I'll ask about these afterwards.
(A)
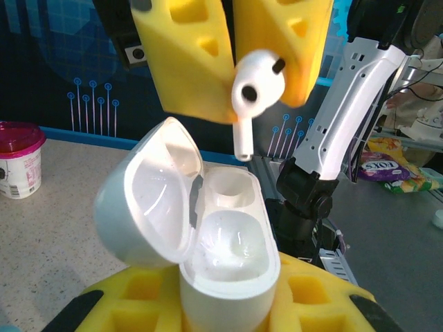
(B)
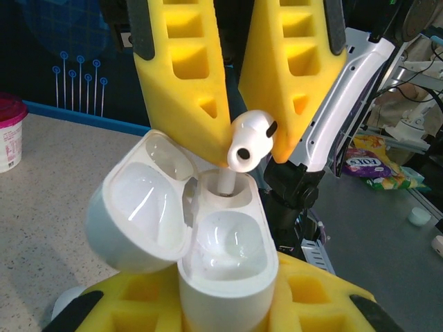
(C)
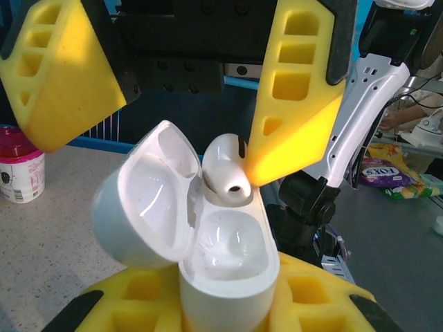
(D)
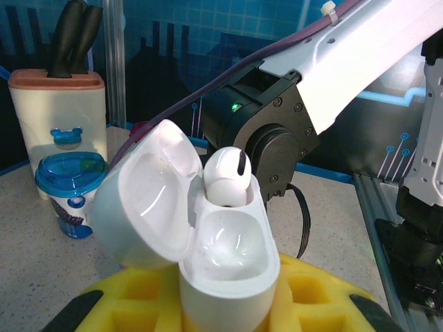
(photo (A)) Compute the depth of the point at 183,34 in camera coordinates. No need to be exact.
Approximately 3 in
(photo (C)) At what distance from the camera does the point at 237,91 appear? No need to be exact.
Approximately 27 in
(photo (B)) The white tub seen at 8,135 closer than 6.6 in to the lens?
No
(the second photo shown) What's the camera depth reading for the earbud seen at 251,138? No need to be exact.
Approximately 3 in
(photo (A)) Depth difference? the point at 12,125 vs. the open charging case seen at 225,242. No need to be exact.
Approximately 15 in
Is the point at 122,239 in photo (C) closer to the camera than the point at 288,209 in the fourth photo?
Yes
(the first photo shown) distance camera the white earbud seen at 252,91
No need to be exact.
Approximately 3 in
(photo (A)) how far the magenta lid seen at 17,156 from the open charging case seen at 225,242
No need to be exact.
Approximately 18 in
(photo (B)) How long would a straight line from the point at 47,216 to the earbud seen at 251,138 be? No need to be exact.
Approximately 17 in
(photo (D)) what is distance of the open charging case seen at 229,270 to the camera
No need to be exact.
Approximately 2 in
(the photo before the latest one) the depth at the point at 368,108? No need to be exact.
Approximately 15 in
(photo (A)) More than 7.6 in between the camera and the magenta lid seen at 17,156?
Yes
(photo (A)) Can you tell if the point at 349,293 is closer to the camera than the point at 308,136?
Yes
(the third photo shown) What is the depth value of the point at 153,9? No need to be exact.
Approximately 5 in
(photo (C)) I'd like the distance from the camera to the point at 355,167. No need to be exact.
Approximately 28 in
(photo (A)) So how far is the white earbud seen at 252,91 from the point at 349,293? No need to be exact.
Approximately 2 in
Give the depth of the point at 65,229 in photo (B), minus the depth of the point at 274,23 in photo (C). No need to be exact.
12 in
